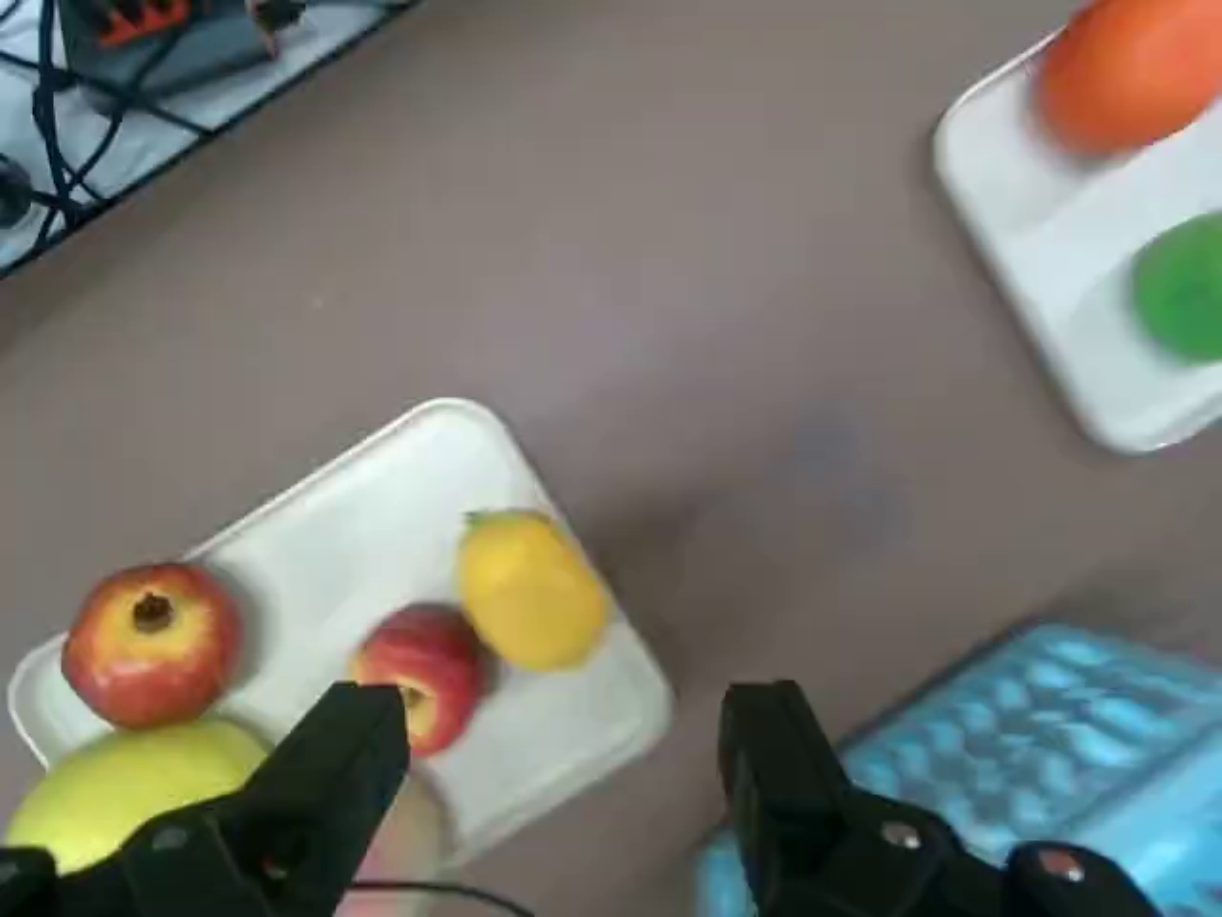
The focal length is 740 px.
- range the red apple at (421, 671) to the lemon at (533, 591): 6.6 cm
- width across the lemon at (533, 591): 6.8 cm
- the lemon at (533, 591) depth (from camera): 34.6 cm
- the red apple at (421, 671) depth estimate: 34.8 cm
